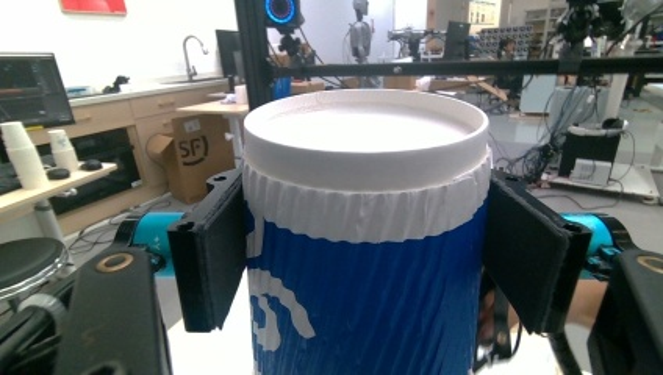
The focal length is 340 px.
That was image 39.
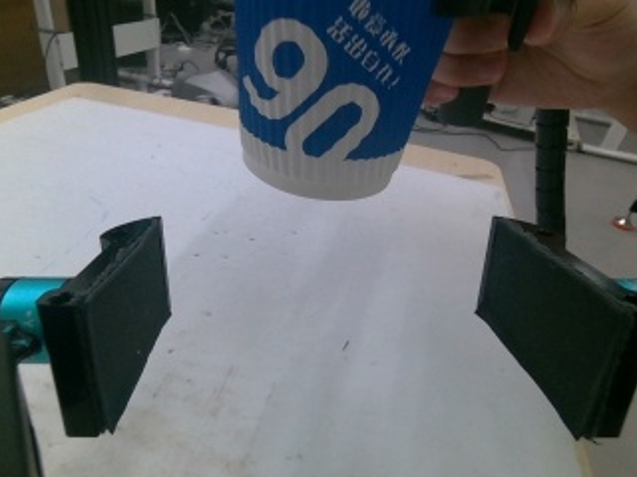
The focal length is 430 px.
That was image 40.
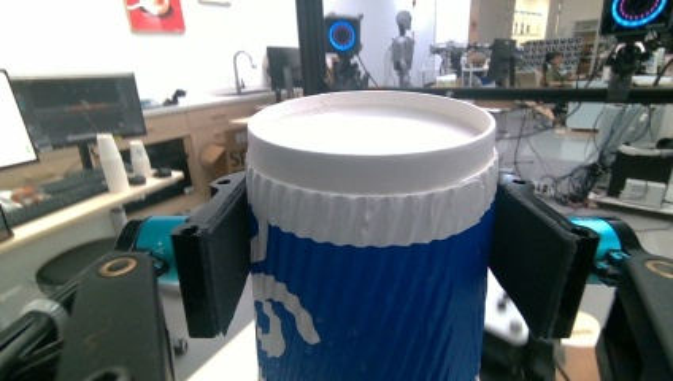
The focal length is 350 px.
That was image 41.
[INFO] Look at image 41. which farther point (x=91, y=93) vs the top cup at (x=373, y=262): Point (x=91, y=93).
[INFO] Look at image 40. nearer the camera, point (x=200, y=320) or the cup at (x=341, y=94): The cup at (x=341, y=94).
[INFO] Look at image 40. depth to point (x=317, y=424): 0.7 feet.
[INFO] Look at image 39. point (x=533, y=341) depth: 1.6 feet.
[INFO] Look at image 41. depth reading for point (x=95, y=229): 5.8 feet.
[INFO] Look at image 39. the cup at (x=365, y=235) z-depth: 0.2 feet.
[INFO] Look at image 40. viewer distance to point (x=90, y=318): 0.2 feet.
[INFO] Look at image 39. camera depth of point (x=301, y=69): 4.2 feet.
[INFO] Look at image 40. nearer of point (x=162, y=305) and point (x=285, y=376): Point (x=162, y=305).
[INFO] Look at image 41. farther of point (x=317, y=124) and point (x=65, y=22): Point (x=65, y=22).
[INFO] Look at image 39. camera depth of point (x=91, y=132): 7.5 feet.
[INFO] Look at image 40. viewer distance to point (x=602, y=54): 0.7 feet.
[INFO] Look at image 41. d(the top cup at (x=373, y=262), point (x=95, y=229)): 7.0 feet.
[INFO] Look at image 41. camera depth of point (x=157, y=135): 8.4 feet.
